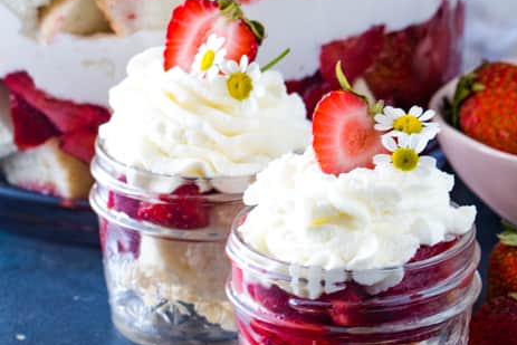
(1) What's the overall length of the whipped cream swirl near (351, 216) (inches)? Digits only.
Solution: 2.5
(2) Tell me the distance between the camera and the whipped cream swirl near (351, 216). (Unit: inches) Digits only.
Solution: 25.5
